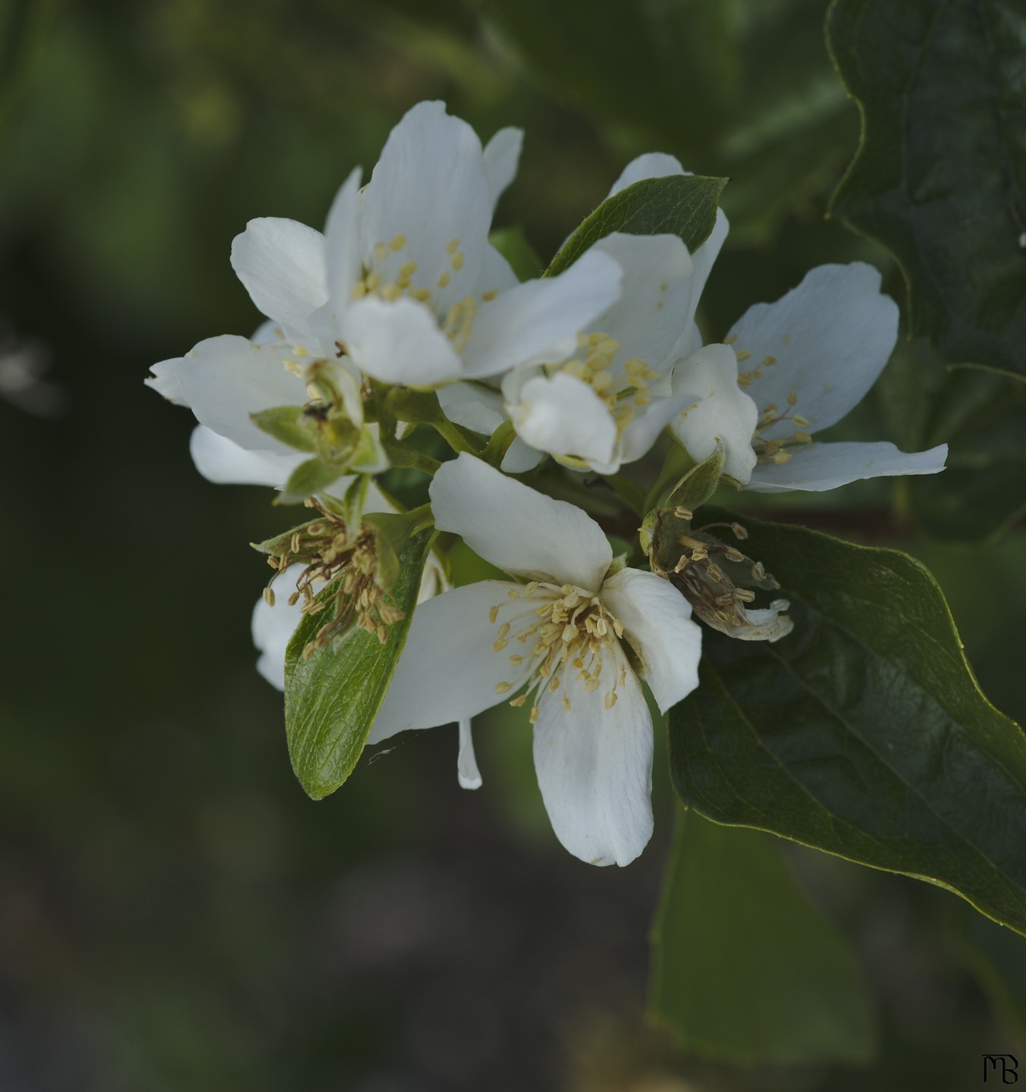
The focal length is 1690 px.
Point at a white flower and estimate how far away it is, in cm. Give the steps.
Location: (551, 654)
Edge pixels: (453, 461), (643, 848)
Size in pixels = √((643 − 453)² + (848 − 461)²) = 431 px
Real size ≈ 3.4 cm
Distance from the camera = focal length × real size ÷ size in pixels = 1690 × 3.4 ÷ 431 = 13.3 cm
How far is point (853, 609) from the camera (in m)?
0.14
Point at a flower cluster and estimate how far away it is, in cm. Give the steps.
Location: (519, 425)
Edge pixels: (236, 240), (776, 638)
Size in pixels = √((776 − 236)² + (638 − 240)²) = 671 px
Real size ≈ 5.2 cm
Distance from the camera = focal length × real size ÷ size in pixels = 1690 × 5.2 ÷ 671 = 13.1 cm
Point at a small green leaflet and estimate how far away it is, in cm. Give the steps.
Location: (344, 685)
Edge pixels: (300, 781), (420, 532)
Size in pixels = √((420 − 300)² + (781 − 532)²) = 276 px
Real size ≈ 2.1 cm
Distance from the camera = focal length × real size ÷ size in pixels = 1690 × 2.1 ÷ 276 = 12.9 cm
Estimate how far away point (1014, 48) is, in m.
0.15
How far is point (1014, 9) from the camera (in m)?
0.15
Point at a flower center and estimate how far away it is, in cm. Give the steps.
Location: (562, 643)
Edge pixels: (494, 605), (625, 679)
Size in pixels = √((625 − 494)² + (679 − 605)²) = 150 px
Real size ≈ 1.2 cm
Distance from the camera = focal length × real size ÷ size in pixels = 1690 × 1.2 ÷ 150 = 13.5 cm
